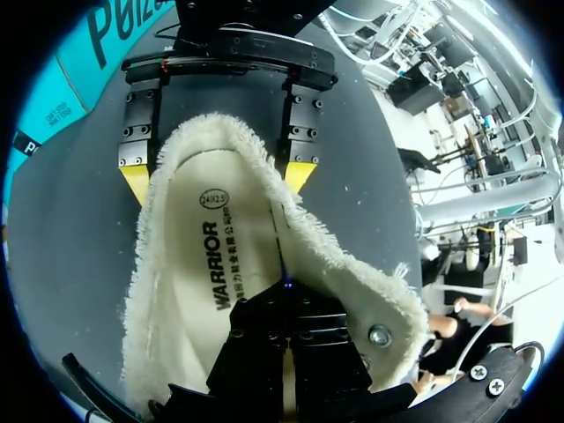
Tell me which of the point at <389, 76> and the point at <280, 123> is more distant from the lens.
A: the point at <280, 123>
B: the point at <389, 76>
Answer:
B: the point at <389, 76>
Tell me which of the point at <260, 240> and the point at <403, 261> is more distant from the lens.
A: the point at <260, 240>
B: the point at <403, 261>
Answer:
B: the point at <403, 261>
Tell me which of the point at <288, 78> and the point at <178, 101> is more distant from the lens.
A: the point at <178, 101>
B: the point at <288, 78>
Answer:
A: the point at <178, 101>
Find the distance between the point at <168, 151> and the camera.
A: 95.8cm
B: 9.1cm
C: 20.0cm
D: 43.7cm
Answer:
B: 9.1cm
